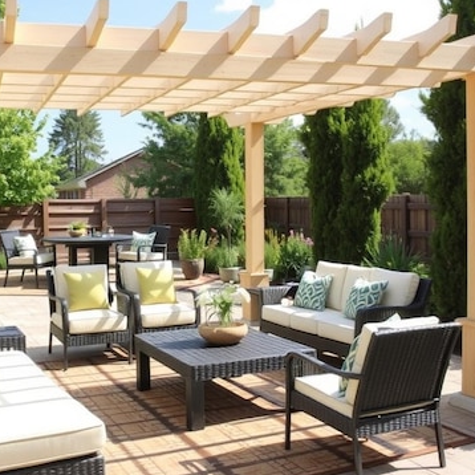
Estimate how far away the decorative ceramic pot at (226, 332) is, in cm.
521.9
